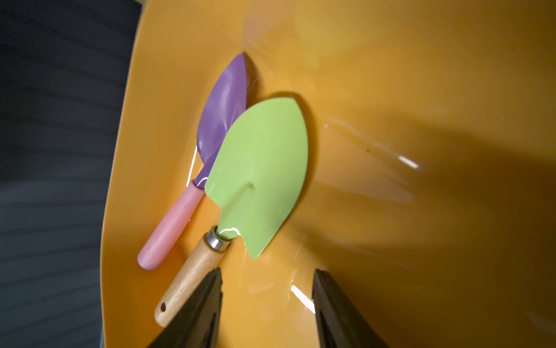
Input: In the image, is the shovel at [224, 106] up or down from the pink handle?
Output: up
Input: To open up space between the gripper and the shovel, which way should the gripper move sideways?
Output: right
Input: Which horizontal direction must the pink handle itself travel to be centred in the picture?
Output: right
